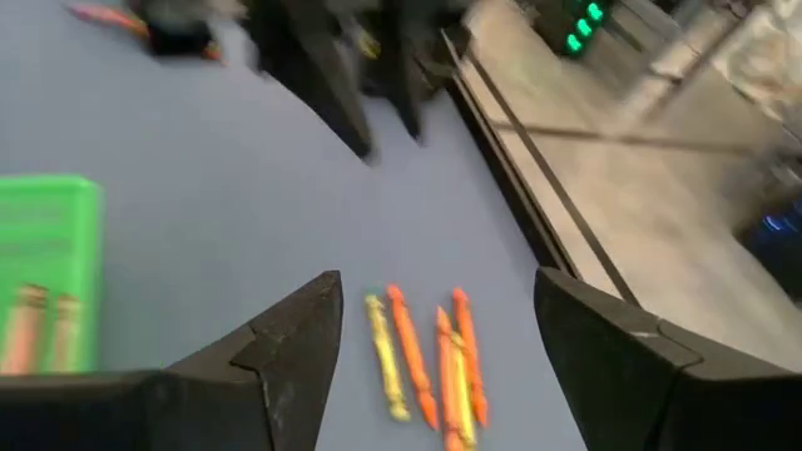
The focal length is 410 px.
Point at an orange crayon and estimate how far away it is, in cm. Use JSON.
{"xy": [460, 296], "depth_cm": 30.4}
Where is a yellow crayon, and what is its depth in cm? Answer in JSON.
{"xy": [382, 342], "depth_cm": 25.8}
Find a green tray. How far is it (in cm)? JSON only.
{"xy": [48, 202], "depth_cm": 20.5}
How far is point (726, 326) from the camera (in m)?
1.697
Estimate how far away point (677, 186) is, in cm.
234.6
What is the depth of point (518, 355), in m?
0.292
